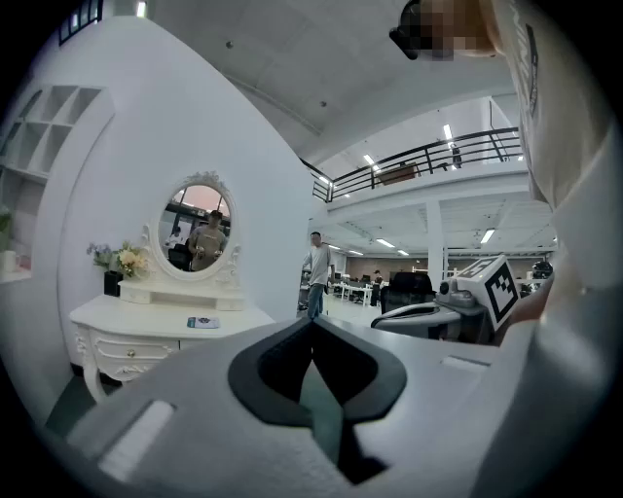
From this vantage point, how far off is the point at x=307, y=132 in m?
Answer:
about 4.41m
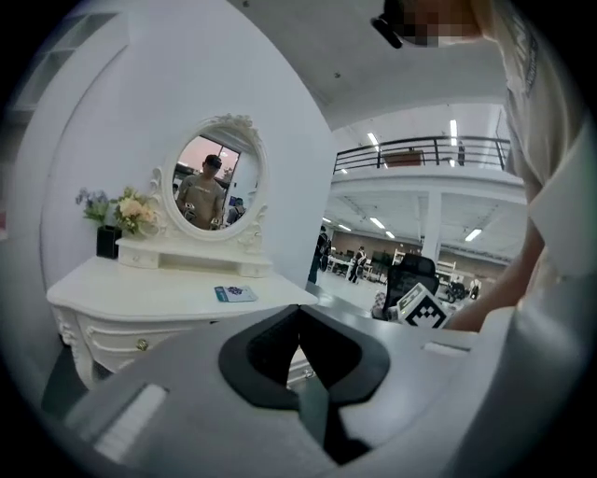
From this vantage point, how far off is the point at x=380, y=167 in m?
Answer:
about 2.91m
